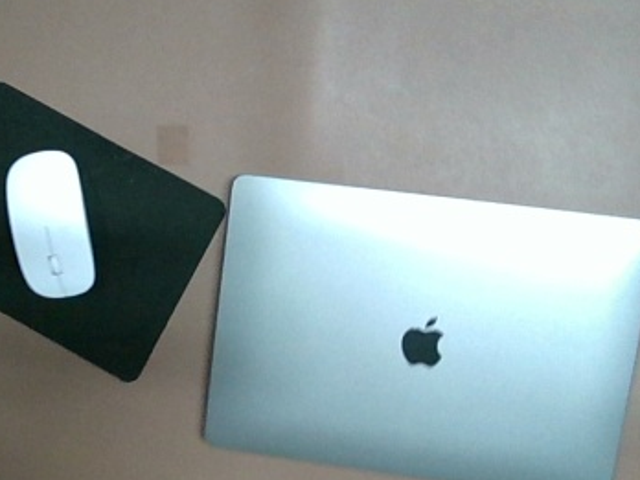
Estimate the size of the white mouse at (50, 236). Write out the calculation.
Real size ≈ 11.1 cm
Endpoints: (36, 151), (60, 296)
Apparent size = sqrt((60 - 36)^2 + (296 - 151)^2) = 147 px
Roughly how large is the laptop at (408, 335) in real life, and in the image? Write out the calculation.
Real size ≈ 30.1 cm
Endpoints: (218, 313), (632, 362)
Apparent size = sqrt((632 - 218)^2 + (362 - 313)^2) = 417 px
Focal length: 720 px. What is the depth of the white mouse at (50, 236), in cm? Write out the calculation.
Distance = focal length * real size / apparent size = 720 * 11.1 / 147 = 54.4 cm
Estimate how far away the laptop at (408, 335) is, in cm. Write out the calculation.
Distance = focal length * real size / apparent size = 720 * 30.1 / 417 = 52.0 cm
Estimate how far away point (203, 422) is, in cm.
55.8
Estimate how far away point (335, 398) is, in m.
0.54
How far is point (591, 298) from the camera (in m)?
0.51
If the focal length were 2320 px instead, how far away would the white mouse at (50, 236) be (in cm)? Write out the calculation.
Distance = focal length * real size / apparent size = 2320 * 11.1 / 147 = 175.2 cm
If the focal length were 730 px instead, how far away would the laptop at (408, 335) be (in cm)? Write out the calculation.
Distance = focal length * real size / apparent size = 730 * 30.1 / 417 = 52.7 cm
